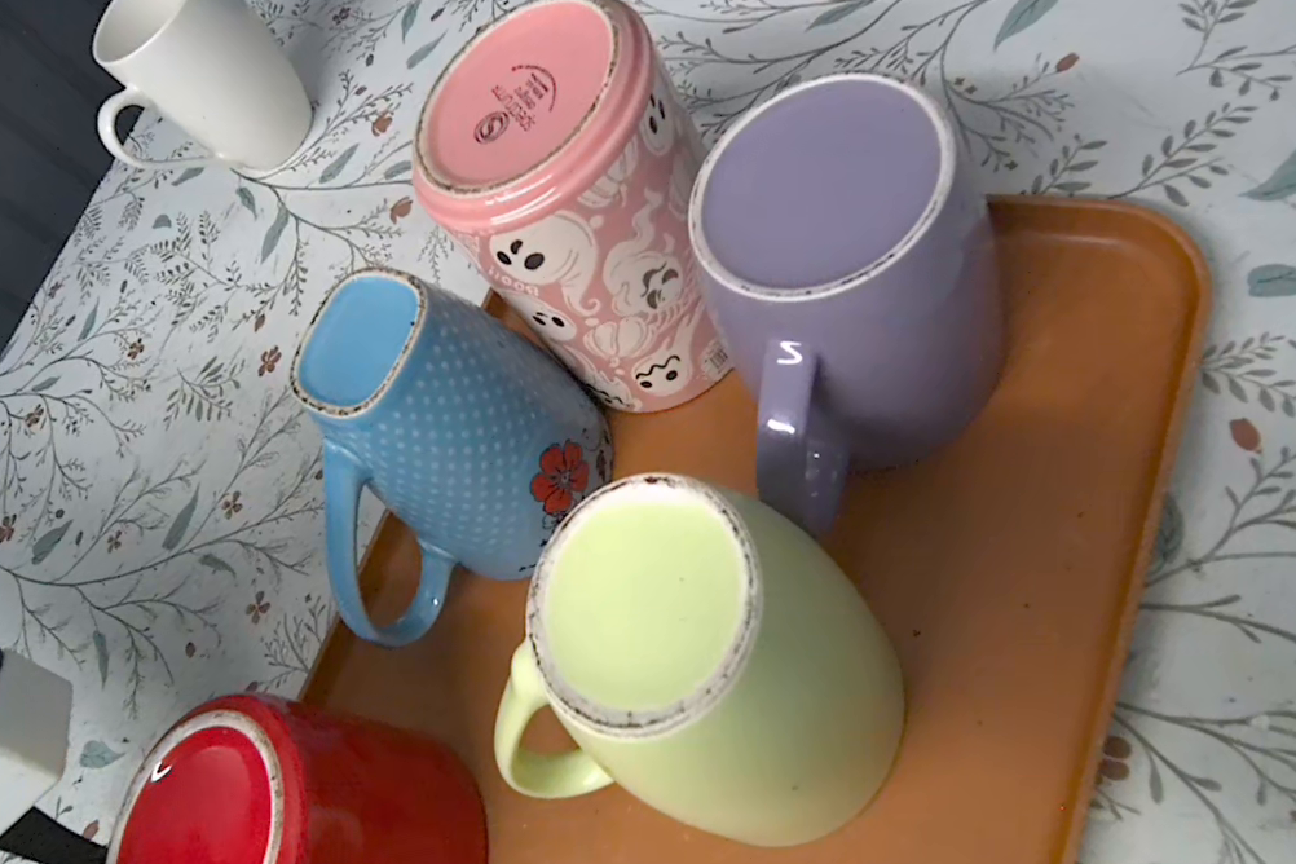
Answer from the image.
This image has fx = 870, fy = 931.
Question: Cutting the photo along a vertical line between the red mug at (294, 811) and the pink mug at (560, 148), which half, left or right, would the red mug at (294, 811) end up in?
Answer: left

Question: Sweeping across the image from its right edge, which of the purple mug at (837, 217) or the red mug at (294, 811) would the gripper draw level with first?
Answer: the purple mug

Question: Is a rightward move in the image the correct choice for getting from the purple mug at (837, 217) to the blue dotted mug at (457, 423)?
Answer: no

